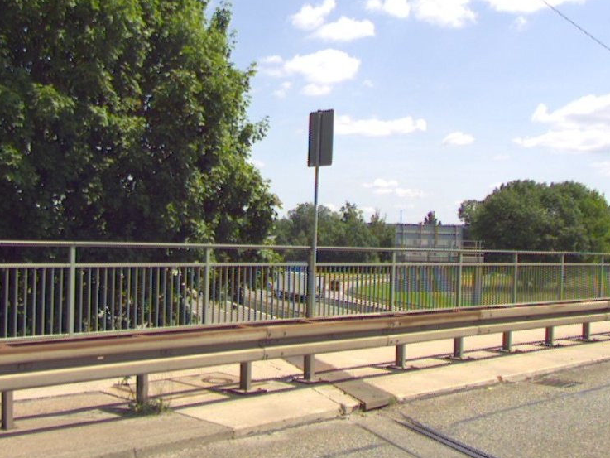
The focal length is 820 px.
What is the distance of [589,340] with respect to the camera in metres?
13.3

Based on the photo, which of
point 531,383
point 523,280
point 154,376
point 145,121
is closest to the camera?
point 154,376

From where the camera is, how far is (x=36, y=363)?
226 inches

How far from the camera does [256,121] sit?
1653 centimetres

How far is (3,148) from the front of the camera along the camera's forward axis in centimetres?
1122

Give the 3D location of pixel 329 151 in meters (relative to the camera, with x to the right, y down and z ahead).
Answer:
(0.35, -1.22, 13.90)

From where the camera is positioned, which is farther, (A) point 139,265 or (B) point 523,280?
(B) point 523,280

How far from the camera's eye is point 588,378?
10.3 m

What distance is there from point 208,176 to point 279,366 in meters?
6.15

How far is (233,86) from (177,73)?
0.95 metres

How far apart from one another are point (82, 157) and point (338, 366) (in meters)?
5.49

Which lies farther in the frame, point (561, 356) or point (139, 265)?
point (139, 265)

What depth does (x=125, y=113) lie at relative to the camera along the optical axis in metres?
12.6

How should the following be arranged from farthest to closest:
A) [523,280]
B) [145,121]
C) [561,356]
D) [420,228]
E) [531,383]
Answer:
[420,228] → [523,280] → [145,121] → [561,356] → [531,383]

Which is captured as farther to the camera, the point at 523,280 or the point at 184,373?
the point at 523,280

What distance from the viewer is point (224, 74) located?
1334 cm

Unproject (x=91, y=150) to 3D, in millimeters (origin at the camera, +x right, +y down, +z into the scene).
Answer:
(-3314, -1181, 12449)

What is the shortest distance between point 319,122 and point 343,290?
2.85m

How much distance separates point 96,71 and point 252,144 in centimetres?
363

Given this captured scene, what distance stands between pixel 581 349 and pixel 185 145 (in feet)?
21.2

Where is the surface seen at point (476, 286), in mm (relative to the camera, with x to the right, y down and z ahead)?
(3511, 1182, 18267)

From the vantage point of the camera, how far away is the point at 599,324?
1599 cm

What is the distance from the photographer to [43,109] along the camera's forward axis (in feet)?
37.6
